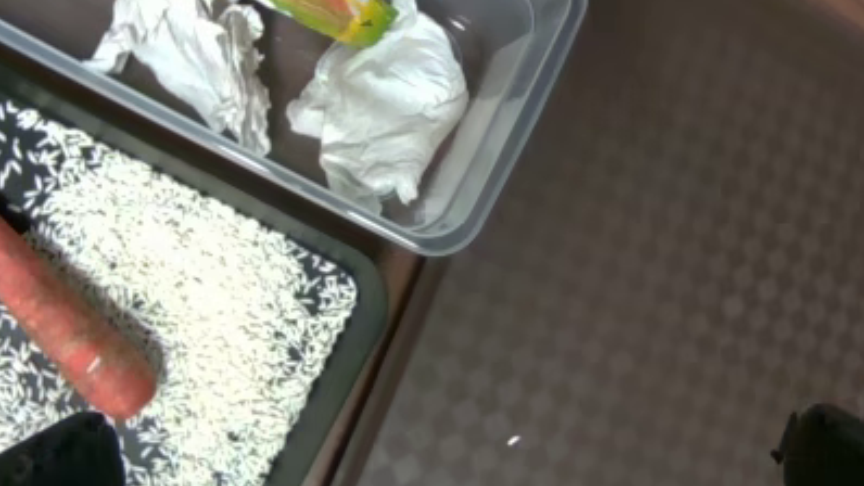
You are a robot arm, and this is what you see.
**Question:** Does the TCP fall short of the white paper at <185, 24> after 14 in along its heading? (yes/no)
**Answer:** No

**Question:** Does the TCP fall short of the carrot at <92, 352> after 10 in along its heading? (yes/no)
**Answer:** No

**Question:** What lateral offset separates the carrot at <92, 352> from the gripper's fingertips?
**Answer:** 14.8 cm to the left, approximately.

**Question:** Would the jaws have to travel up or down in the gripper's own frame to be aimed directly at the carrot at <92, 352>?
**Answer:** In the tool frame, the vertical direction toward the carrot at <92, 352> is down.

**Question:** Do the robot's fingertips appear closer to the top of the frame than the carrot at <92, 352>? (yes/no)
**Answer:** No.

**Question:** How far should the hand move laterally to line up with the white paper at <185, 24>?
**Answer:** For the white paper at <185, 24>: 11.1 cm to the left.

